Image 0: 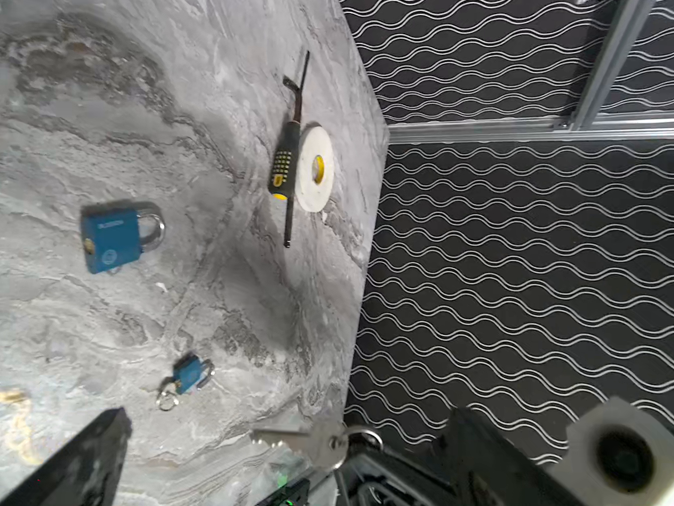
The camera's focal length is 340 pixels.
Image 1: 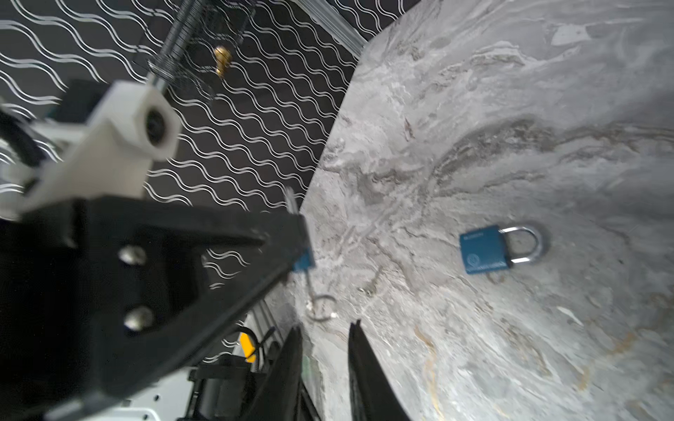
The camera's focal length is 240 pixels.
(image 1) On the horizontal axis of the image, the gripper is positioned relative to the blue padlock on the left.
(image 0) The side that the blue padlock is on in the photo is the left.
